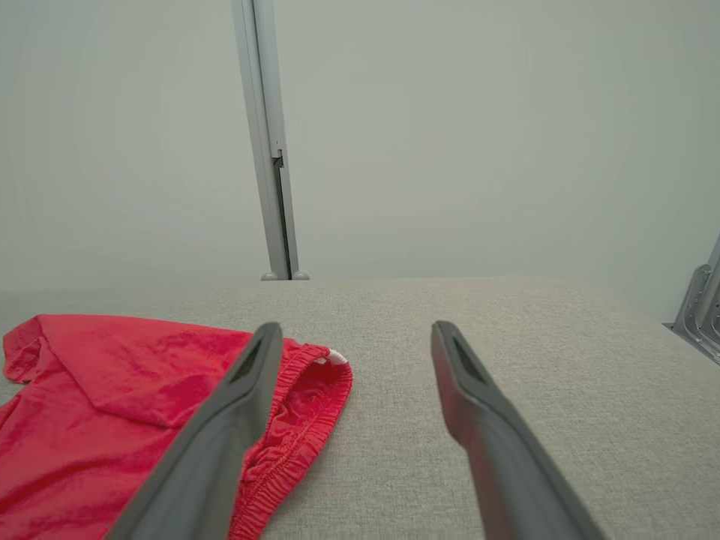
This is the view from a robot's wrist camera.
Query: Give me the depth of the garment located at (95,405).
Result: I'd say 0.246 metres.
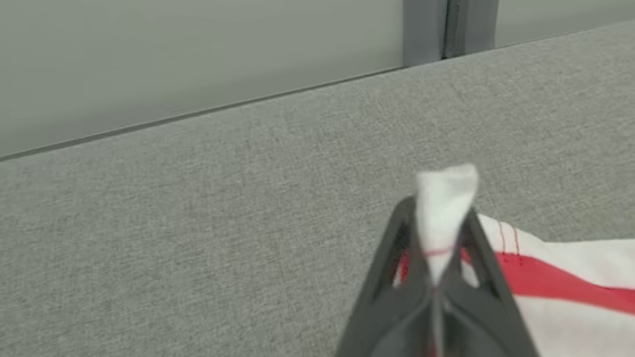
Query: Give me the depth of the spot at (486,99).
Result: I'd say 0.261 metres.
